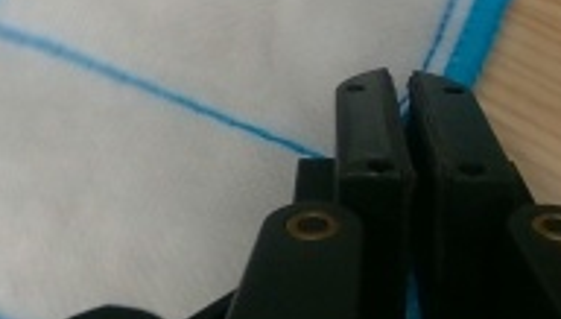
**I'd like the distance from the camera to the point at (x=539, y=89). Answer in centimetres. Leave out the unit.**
11.6

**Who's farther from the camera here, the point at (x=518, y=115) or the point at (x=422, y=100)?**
point at (x=518, y=115)

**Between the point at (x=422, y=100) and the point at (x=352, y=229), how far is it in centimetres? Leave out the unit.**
3.0

